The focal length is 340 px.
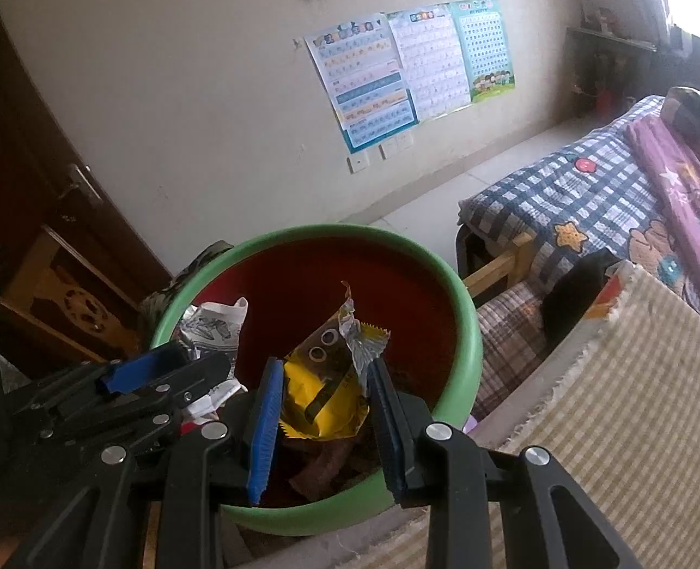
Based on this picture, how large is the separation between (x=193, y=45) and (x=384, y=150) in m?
0.975

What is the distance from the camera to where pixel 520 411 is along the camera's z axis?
189mm

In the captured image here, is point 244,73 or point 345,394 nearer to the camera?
point 345,394

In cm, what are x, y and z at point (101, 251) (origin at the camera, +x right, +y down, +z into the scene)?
(-93.0, -12.7, 100.2)

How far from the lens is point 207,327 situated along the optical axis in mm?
179

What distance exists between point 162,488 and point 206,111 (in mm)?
1325

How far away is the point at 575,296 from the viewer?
58.2cm

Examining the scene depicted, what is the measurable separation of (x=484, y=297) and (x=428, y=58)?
1.238 m

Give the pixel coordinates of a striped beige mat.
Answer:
(621, 437)

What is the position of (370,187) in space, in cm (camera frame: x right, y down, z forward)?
(10.3, -47.3, 158.9)

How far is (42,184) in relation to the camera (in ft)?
2.493

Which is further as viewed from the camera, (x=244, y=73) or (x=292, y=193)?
(x=292, y=193)

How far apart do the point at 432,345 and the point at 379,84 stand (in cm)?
140.5

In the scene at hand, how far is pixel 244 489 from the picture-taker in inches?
2.43

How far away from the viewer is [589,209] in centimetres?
69.6

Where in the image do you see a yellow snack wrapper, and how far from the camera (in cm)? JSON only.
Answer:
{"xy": [327, 394], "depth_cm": 12.2}

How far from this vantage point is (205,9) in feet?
2.675

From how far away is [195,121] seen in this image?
1.068 m

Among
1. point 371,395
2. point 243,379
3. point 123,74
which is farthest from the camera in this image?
point 123,74
